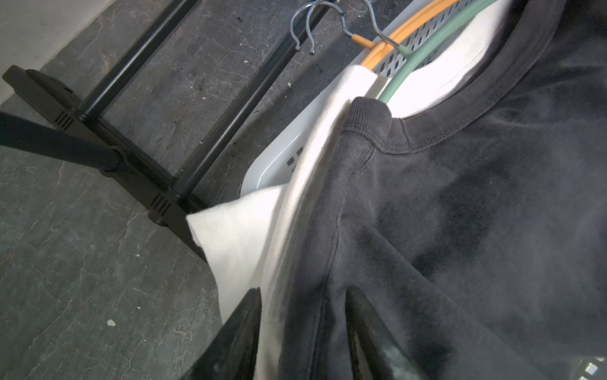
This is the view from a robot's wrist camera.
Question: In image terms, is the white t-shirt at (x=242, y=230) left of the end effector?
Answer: yes

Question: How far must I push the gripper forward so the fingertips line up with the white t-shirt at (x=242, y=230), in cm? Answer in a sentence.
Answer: Projected onto the approach axis, the distance from the fingertips to the white t-shirt at (x=242, y=230) comes to 4.0 centimetres.

